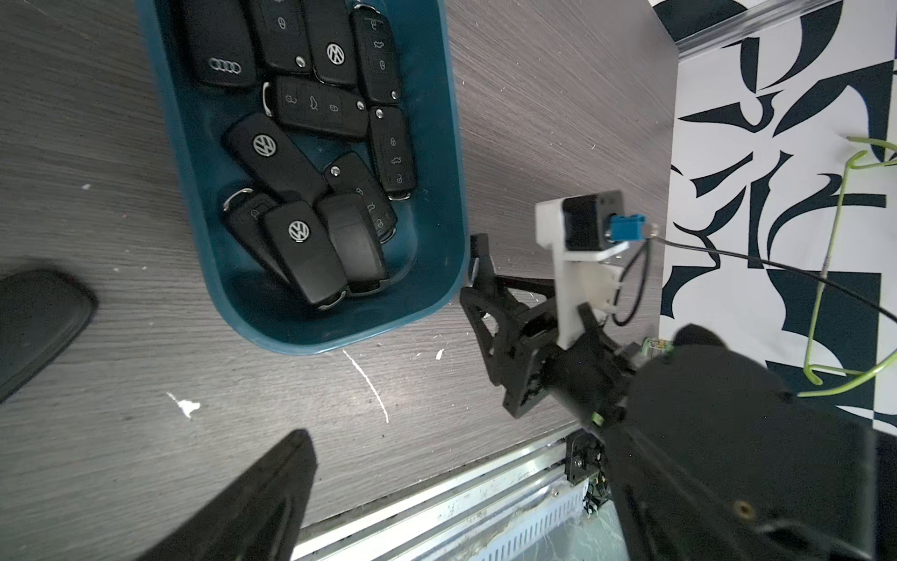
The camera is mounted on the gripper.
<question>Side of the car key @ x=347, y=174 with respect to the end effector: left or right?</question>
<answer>Left.</answer>
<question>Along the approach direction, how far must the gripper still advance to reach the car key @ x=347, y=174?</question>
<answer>6.7 inches.</answer>
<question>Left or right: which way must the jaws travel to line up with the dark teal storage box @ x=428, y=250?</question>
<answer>Left.</answer>
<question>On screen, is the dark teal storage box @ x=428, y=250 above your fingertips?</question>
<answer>Yes.</answer>
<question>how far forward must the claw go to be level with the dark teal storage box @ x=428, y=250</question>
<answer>7.5 inches.</answer>
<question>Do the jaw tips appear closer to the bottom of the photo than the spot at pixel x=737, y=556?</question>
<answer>No.</answer>
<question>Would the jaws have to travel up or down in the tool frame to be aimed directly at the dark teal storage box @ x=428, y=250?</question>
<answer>Down.</answer>
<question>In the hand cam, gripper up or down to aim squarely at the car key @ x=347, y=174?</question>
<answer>Up.</answer>
